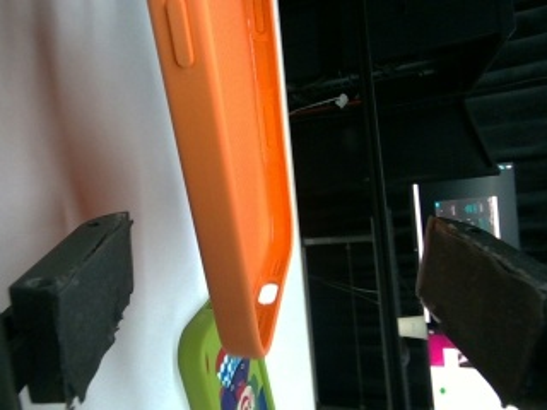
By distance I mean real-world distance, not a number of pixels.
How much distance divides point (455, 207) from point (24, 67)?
1.732 m

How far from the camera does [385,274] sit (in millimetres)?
1276

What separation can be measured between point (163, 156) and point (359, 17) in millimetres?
1317

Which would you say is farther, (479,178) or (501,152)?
(501,152)

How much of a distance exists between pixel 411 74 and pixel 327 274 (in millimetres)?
1068

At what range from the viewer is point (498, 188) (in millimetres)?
1594

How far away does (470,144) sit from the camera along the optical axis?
5.464 feet

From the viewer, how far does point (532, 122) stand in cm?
191.1

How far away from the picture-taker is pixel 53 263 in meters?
0.063

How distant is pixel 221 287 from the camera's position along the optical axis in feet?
0.332

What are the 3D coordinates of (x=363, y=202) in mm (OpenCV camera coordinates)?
(434, -13, 1873)

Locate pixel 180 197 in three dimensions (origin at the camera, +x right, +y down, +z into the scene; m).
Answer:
(-0.053, -0.004, 0.207)

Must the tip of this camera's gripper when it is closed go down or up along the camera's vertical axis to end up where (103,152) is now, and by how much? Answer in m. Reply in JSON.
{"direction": "up", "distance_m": 0.028}

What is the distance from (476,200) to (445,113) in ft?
1.350

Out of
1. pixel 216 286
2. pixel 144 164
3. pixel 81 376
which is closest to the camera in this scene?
pixel 81 376

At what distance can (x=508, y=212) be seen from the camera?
1.599 m

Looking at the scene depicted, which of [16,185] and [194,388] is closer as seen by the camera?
[16,185]

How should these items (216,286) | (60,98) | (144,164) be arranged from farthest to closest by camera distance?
1. (144,164)
2. (60,98)
3. (216,286)

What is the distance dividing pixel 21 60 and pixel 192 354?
146mm

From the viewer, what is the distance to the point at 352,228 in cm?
190.8

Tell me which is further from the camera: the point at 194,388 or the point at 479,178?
the point at 479,178

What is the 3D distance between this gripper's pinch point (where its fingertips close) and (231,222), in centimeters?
2.2

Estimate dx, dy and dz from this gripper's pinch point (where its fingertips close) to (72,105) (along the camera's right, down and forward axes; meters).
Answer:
(-0.074, -0.045, 0.021)

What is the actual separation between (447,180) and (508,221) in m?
0.286

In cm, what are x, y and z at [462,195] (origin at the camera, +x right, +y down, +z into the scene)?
(77.9, -3.9, 161.9)

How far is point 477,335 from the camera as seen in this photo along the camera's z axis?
7.9cm

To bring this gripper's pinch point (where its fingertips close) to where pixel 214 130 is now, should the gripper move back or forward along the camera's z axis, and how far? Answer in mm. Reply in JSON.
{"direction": "back", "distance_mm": 29}
